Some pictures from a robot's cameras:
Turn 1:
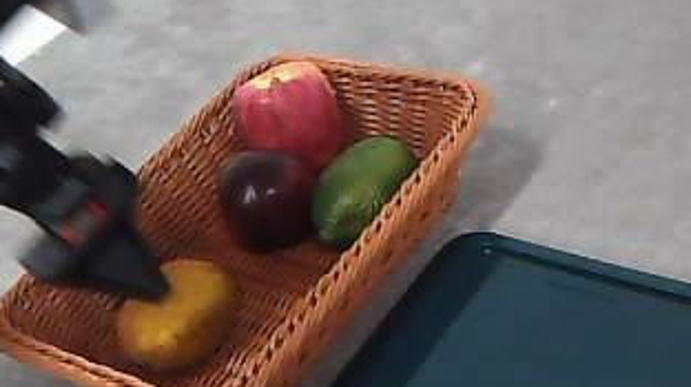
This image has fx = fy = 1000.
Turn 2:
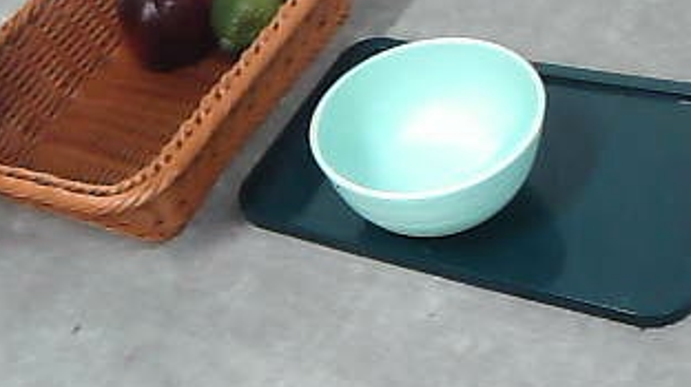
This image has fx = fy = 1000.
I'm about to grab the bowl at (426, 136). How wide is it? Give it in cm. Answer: The bowl at (426, 136) has a width of 11.8 cm.
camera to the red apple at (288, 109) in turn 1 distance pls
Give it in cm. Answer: Relative to the camera, the red apple at (288, 109) in turn 1 sits at a depth of 63.3 cm.
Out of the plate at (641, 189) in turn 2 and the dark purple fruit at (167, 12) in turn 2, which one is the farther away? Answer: Of the plate at (641, 189) in turn 2 and the dark purple fruit at (167, 12) in turn 2, the one sitting further away is the dark purple fruit.
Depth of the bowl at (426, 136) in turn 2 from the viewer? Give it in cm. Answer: The z-distance from the camera to the bowl at (426, 136) in turn 2 is 55.3 cm.
